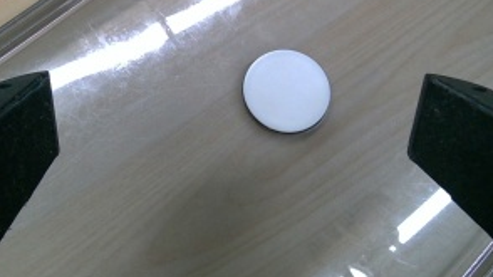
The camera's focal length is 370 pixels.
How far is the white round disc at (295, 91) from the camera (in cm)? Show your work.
True size ≈ 3.5 cm
Endpoints: (243, 91), (329, 91)
Size in pixels = 329 - 243 = 86 px
Distance from the camera = focal length * true size / size in pixels = 370 * 3.5 / 86 = 15.1 cm
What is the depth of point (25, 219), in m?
0.142
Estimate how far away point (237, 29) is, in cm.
16.5
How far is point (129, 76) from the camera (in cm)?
15.9
